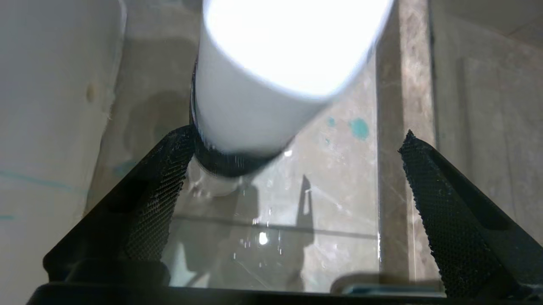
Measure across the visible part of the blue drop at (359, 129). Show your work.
True size ≈ 3.0 cm
Endpoints: (355, 118), (363, 140)
Size in pixels = √((363 − 355)² + (140 − 118)²) = 23 px
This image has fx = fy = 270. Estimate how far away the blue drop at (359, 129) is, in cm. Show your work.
Distance = focal length × true size ÷ size in pixels = 270 × 3.0 ÷ 23 = 35.2 cm
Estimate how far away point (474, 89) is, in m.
0.412
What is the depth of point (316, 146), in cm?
32.8
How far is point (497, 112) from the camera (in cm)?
41.2
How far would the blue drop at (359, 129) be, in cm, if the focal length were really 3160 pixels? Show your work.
Distance = focal length × true size ÷ size in pixels = 3160 × 3.0 ÷ 23 = 412.2 cm
